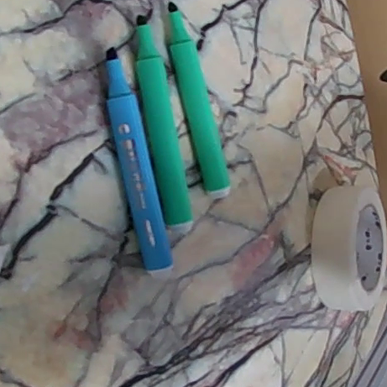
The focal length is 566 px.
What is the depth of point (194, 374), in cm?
34.3
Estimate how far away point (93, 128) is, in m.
0.271
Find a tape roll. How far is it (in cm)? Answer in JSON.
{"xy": [351, 246], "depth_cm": 47.0}
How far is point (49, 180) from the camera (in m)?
0.249
